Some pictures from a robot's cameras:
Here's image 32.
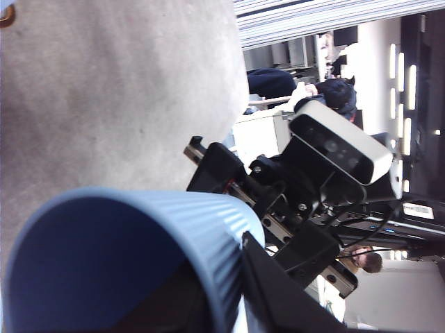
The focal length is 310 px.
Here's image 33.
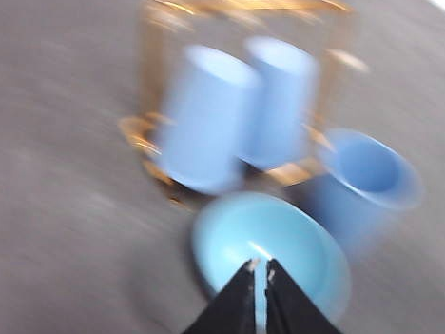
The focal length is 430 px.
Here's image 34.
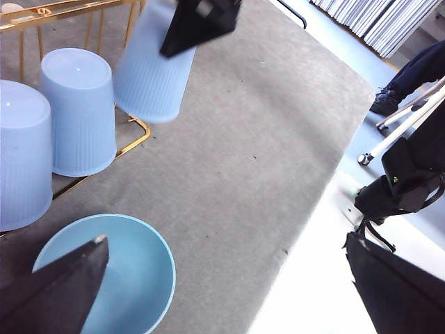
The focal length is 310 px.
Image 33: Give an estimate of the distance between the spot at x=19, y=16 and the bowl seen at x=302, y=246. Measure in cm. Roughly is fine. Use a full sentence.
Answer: Taking depth into account, the spot at x=19, y=16 and the bowl seen at x=302, y=246 are 52 centimetres apart.
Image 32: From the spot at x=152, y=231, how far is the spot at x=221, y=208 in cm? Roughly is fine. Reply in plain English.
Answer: Straight-line distance, the spot at x=152, y=231 to the spot at x=221, y=208: 5 centimetres.
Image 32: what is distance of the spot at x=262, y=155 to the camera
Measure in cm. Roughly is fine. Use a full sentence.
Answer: Measured from the camera, the spot at x=262, y=155 is 27 centimetres away.
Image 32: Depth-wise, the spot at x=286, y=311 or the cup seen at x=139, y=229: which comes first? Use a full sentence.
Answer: When the spot at x=286, y=311 and the cup seen at x=139, y=229 are compared by distance to the camera, the closer is the spot at x=286, y=311.
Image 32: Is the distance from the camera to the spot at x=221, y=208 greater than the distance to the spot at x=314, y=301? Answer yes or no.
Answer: yes
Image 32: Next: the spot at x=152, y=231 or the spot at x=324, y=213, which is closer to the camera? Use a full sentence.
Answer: Comparing the spot at x=152, y=231 with the spot at x=324, y=213, the nearer to the camera is the spot at x=152, y=231.
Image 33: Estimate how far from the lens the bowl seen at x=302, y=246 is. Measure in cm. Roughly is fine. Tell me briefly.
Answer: The depth of the bowl seen at x=302, y=246 is 40 centimetres.
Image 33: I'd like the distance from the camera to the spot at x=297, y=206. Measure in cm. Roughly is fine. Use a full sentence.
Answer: The image puts the spot at x=297, y=206 at a depth of 48 centimetres.
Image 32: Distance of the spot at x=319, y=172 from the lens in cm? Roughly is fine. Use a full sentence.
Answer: The distance between the lens and the spot at x=319, y=172 is 24 centimetres.
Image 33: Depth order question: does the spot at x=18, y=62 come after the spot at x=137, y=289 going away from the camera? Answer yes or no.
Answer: yes
